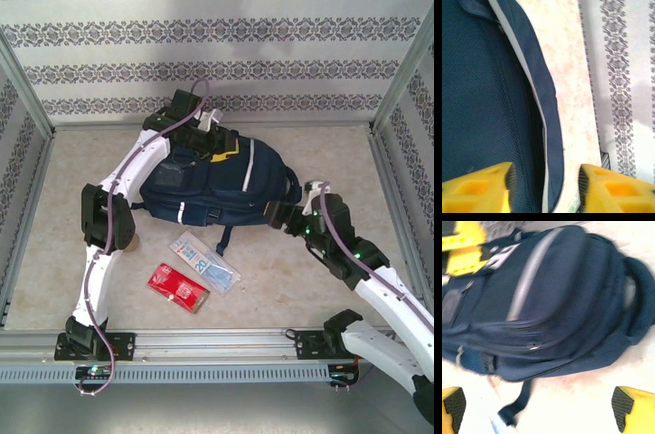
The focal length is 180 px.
If I want the fingers aimed exactly at the student bag at x=560, y=301, how do I shift them without going forward? (in millimetres) Use signs: + is right and down.
+26, -13
From the tips of the fingers, how far forward along the approach axis is the student bag at x=560, y=301? (in millimetres)
131
